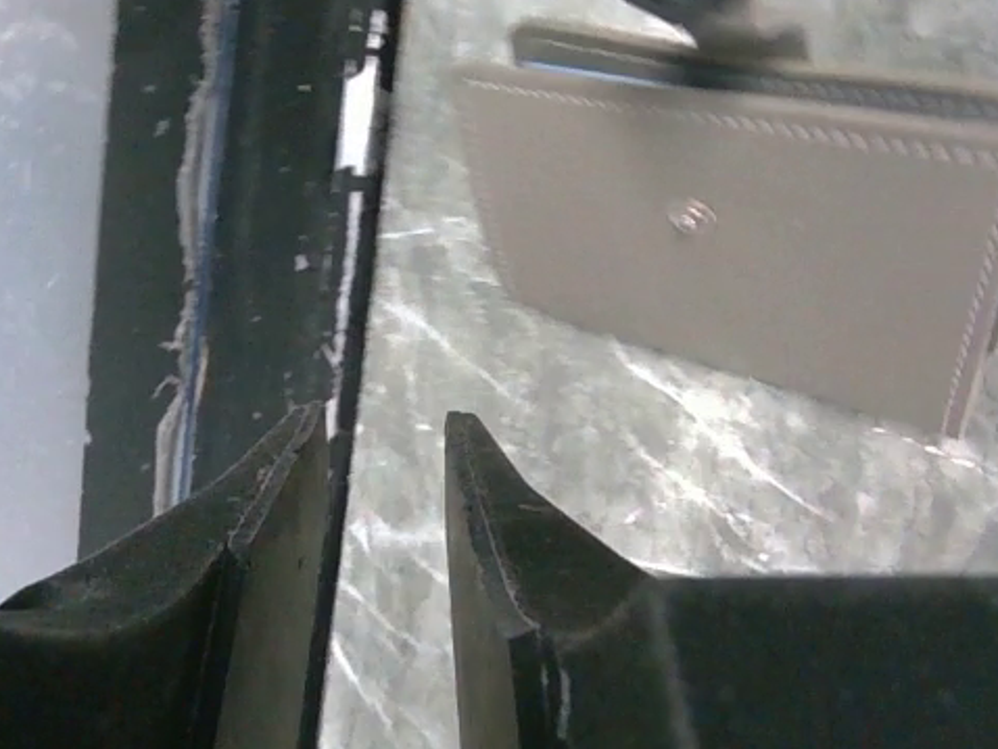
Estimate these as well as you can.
**Is the card holder located at <767, 230> left or right of the robot hand? Answer in a sentence.**
From the hand's current position, the card holder located at <767, 230> is to the right.

**How far should I advance the hand so its fingertips are level with the card holder located at <767, 230> (inches)? Answer in a sentence.**
To be level with the card holder located at <767, 230>, the gripper must still advance 2.0 inches.

